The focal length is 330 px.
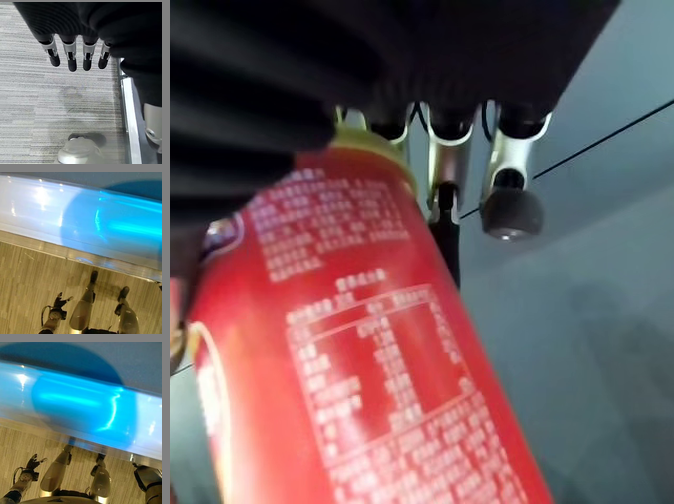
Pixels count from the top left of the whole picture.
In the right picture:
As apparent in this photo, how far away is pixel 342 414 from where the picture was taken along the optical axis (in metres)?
0.06

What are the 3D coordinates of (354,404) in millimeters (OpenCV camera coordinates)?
(-12, 28, 59)

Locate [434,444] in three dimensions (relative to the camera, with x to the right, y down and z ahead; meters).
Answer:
(0.002, 0.036, 0.060)

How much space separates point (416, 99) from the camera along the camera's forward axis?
0.224 ft

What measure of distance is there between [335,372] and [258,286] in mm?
23

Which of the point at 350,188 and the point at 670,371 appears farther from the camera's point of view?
the point at 670,371

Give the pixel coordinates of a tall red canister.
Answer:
(367, 357)

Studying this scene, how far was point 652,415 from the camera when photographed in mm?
181

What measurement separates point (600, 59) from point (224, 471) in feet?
0.76

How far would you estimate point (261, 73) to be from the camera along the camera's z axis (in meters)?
0.04

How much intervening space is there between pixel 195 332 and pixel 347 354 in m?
0.04

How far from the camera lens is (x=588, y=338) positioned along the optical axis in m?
0.19

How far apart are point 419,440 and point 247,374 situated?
0.03m

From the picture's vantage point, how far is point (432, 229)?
139mm

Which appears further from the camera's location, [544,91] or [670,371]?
[670,371]

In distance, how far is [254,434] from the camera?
58mm

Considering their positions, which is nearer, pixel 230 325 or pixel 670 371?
pixel 230 325

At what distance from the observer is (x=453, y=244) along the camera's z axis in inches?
5.35
